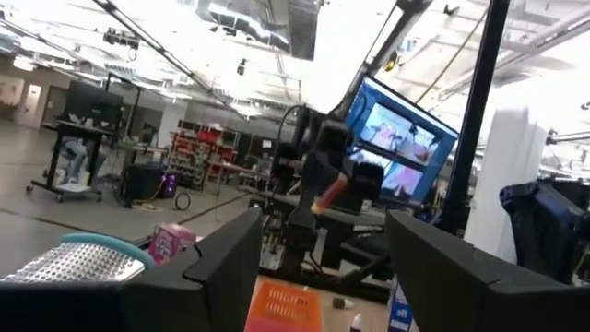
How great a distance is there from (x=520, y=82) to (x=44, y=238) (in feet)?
13.786

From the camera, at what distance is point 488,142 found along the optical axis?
294.9cm

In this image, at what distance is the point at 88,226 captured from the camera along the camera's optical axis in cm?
241.3

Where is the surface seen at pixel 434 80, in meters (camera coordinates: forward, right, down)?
(3.544, 1.637, -1.054)

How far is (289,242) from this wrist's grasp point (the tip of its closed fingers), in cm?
51.3

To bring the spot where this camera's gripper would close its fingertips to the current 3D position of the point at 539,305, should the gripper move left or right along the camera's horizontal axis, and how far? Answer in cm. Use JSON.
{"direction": "right", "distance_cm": 2.8}

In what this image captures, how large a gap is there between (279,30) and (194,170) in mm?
2167

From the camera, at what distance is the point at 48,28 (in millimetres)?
3875

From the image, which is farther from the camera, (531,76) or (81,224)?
(531,76)

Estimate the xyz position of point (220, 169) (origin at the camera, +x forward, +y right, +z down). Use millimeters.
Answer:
(4191, -1076, 3)

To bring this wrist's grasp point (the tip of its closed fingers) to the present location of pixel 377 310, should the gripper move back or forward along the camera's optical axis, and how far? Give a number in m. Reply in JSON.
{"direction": "forward", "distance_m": 0.435}

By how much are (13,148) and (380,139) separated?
4.747 m

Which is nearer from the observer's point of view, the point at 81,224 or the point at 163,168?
the point at 81,224

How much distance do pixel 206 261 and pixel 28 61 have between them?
19.023ft

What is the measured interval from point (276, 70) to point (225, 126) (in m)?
1.122

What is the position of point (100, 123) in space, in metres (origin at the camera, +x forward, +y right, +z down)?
(3.255, -2.173, -0.505)

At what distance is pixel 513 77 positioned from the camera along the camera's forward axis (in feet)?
9.529

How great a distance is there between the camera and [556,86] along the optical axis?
8.866 feet

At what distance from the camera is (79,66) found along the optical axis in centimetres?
426.3

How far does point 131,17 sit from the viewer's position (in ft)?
11.278

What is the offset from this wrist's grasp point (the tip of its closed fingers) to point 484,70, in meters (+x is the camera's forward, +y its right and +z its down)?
(0.524, 0.390, -0.230)

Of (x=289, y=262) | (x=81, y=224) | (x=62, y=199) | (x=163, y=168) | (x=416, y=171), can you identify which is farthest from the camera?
(x=163, y=168)

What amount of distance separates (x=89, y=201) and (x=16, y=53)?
9.654ft

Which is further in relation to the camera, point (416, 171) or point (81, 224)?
point (81, 224)

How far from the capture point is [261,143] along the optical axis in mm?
4220

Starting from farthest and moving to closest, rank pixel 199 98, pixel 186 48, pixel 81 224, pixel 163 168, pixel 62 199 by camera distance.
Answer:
pixel 199 98
pixel 186 48
pixel 163 168
pixel 62 199
pixel 81 224

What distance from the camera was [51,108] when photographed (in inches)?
166.66
